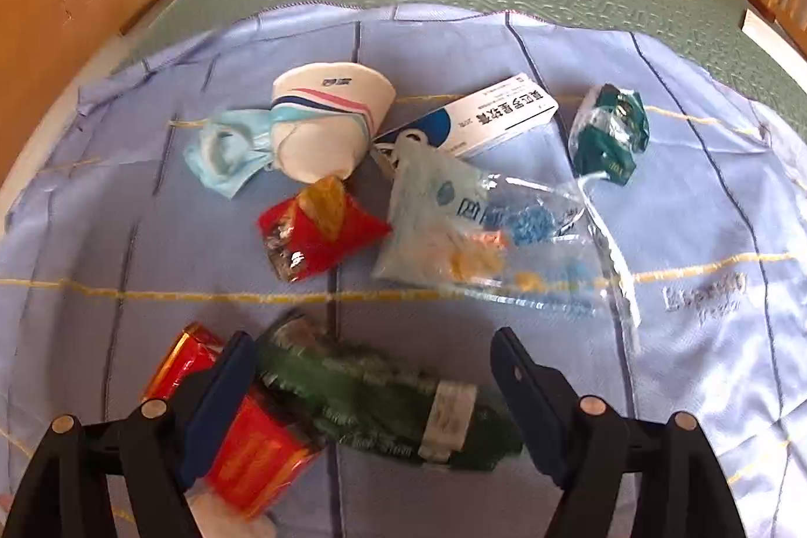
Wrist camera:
Question: Split the photo with one vertical cut so the mask and the wrapper land in different parts: is the mask in the left or right part?
Answer: left

Question: To slide the mask away from the centre of the photo, which side of it should you push on, right or left?
Answer: right

Question: In the OpenGL convention, where the camera looks down the negative z axis, which object has a z value nearer to zero, the wrapper or the mask?
Answer: the wrapper

